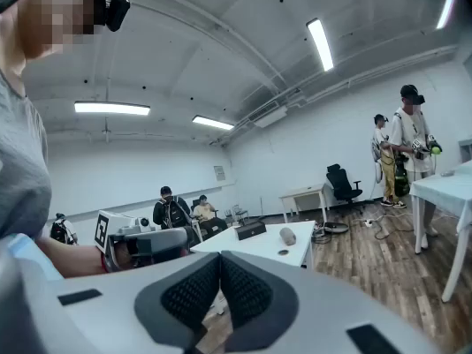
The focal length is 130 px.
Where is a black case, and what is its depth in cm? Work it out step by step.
Pixel: (250, 229)
Endpoints: (237, 234), (265, 225)
Span in the image = √((265 − 237)² + (234 − 225)²) = 29 px
Actual span ≈ 24.5 cm
Distance = focal length × actual span / span in the image = 130 × 24.5 / 29 = 109.8 cm
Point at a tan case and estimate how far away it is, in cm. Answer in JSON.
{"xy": [286, 235], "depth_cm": 73.5}
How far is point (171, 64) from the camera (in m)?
1.83
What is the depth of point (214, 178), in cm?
472.6
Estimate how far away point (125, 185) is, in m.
2.79
